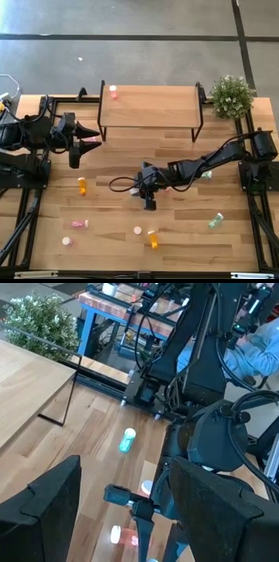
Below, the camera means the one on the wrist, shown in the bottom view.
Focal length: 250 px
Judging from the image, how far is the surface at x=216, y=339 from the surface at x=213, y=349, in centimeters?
1.5 cm
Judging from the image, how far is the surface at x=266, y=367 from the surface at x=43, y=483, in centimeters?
215.3 cm
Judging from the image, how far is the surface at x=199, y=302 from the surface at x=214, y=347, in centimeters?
27.2 cm
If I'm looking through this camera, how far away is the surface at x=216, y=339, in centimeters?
38.5 cm
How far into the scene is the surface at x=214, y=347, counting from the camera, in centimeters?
38.4 cm
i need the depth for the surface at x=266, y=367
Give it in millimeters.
1962 mm
